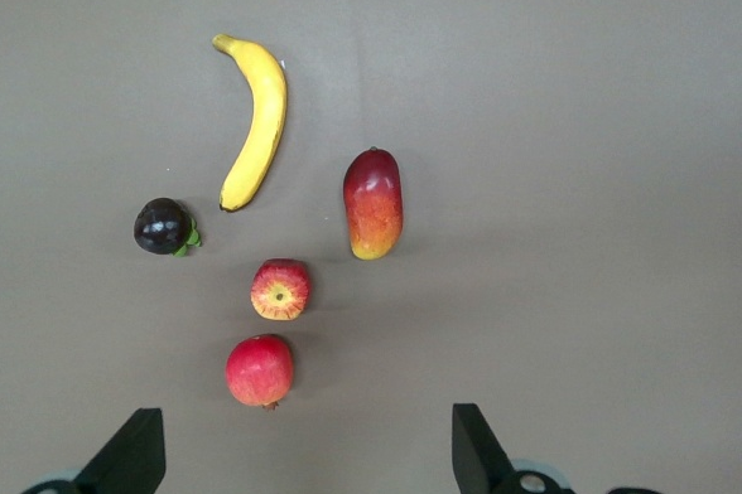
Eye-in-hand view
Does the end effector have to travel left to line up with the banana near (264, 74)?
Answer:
Yes.
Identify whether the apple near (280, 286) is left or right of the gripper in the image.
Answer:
Left.
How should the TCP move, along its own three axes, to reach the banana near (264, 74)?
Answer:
Left by 71 millimeters, up by 194 millimeters, forward by 359 millimeters.
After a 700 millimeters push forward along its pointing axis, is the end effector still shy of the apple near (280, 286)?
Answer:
No.
